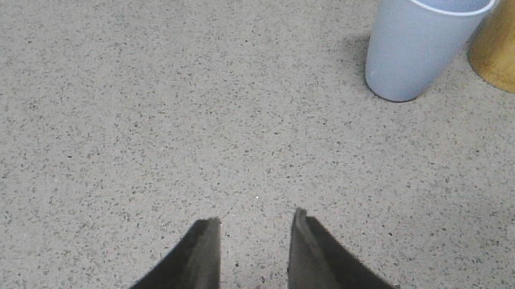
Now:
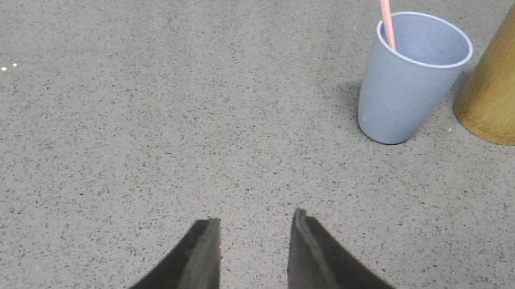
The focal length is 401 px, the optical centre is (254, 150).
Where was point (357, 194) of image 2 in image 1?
[363, 155]
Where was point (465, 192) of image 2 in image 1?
[477, 152]
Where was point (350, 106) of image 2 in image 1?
[356, 60]
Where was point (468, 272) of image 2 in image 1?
[479, 235]
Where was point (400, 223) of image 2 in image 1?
[408, 185]
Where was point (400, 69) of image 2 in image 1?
[415, 17]
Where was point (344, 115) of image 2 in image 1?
[349, 71]
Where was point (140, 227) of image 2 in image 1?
[134, 191]
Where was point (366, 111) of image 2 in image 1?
[375, 66]
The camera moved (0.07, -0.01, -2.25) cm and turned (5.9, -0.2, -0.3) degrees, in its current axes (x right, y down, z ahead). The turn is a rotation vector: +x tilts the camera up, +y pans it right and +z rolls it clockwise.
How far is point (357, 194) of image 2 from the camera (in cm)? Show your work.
Match in image 1: (363, 155)
Lens distortion: small
Without the rotation = (363, 155) rotated by (-5.9, 0.2, 0.3) degrees = (365, 197)
Shift in x = 365 - 357 = 8 px, too small to triangulate
Estimated depth: about 35.4 cm
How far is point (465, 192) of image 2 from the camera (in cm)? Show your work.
Match in image 1: (477, 152)
Lens distortion: small
Without the rotation = (477, 152) rotated by (-5.9, 0.2, 0.3) degrees = (480, 195)
Shift in x = 480 - 465 = 15 px
Pixels from centre = 480 - 254 = 226 px
Depth = (focal length * move right - pixels from centre * move ahead) / shift = (401 * 0.07 - 226 * (-2.25)) / 15 = (28.07 - (-508.5)) / 15 = 536.57 / 15 = 35.8 cm
